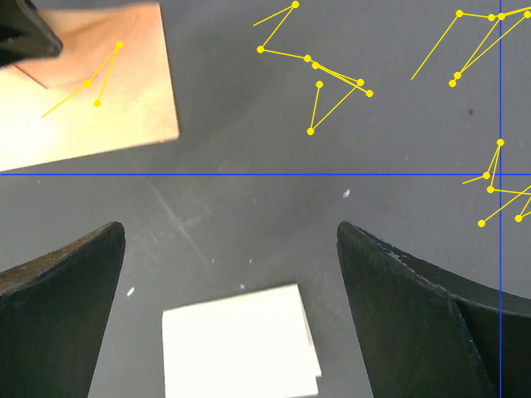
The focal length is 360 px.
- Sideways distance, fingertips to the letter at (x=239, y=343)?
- 4 mm right
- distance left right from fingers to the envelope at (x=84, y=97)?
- 123 mm left
